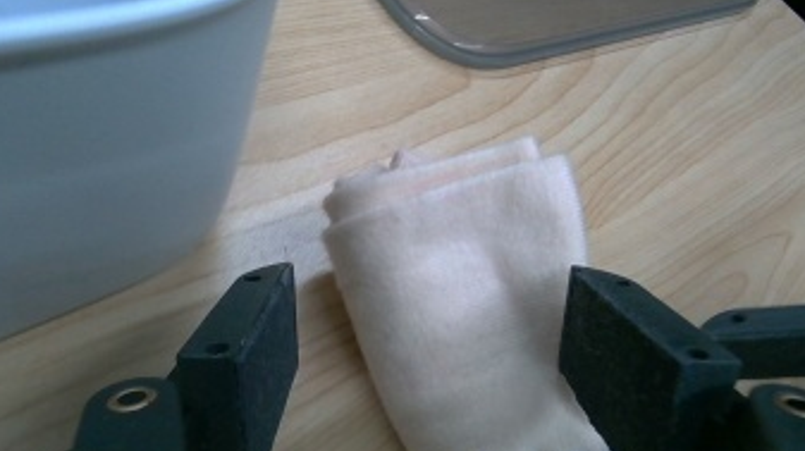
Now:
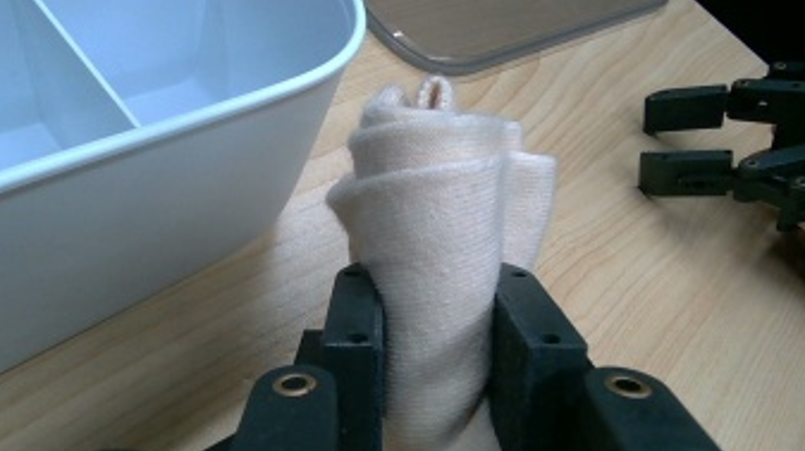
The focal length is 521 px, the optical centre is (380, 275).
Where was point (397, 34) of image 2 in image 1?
[420, 17]
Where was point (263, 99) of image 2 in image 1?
[38, 34]
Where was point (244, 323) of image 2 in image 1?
hidden
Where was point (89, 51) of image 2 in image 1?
out of view
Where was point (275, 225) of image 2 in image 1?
[209, 248]
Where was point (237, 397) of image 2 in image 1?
out of view
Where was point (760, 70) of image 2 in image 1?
out of view
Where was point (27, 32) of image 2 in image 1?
out of view
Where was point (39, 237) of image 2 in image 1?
out of view
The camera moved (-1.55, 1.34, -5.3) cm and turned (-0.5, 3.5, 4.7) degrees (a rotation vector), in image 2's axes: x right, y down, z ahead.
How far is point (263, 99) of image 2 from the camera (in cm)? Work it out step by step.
Same point in image 1: (38, 34)
Lens distortion: small
With the camera's turn undone = (38, 34) rotated by (0.5, -3.5, -4.7) degrees = (-31, 49)
Shift in x = -31 − 263 = -294 px
Pixels from centre = -31 − 380 = -411 px
Depth = (focal length × move right − pixels from centre × move ahead) / shift = (521 × (-1.55) − (-411) × (-5.3)) / (-294) = (-807.55 − 2178.3) / (-294) = -2985.85 / (-294) = 10.2 cm
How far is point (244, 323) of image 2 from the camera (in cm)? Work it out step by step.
Same point in image 1: hidden, so can't triangulate
Depth ≈ 16.1 cm
